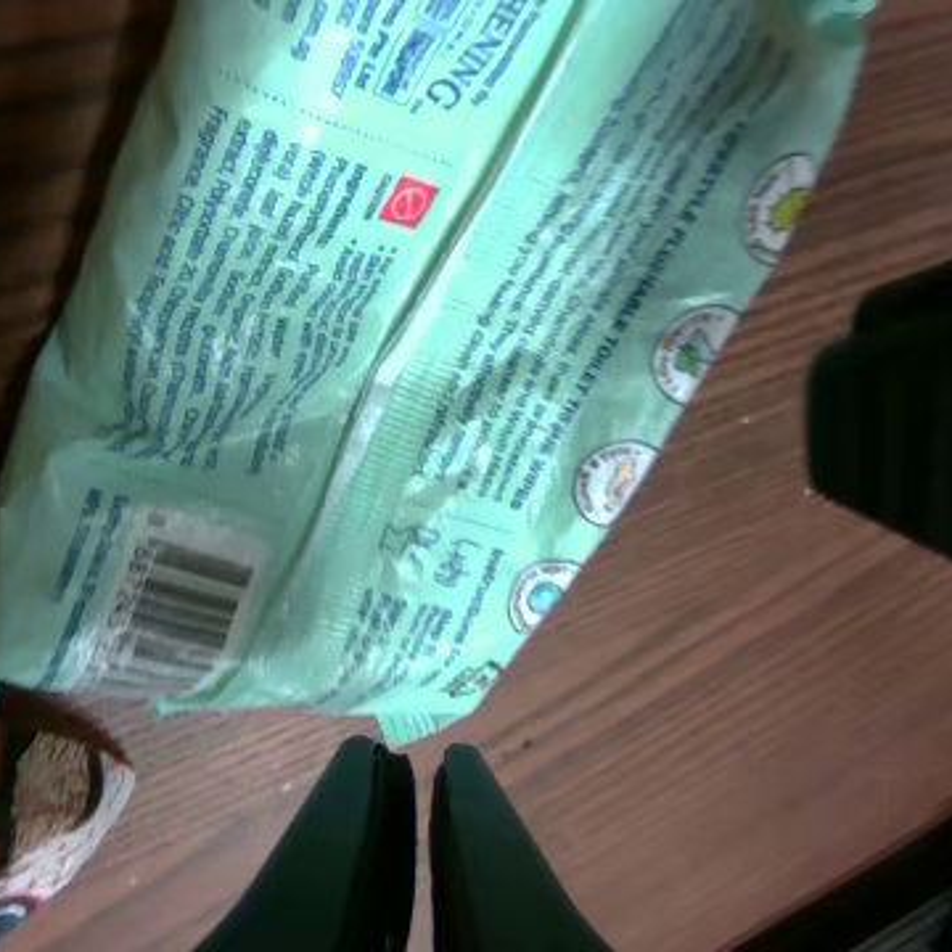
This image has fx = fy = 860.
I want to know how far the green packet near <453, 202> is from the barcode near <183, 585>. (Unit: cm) roughly 5.2 cm
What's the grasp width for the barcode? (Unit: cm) roughly 1.4 cm
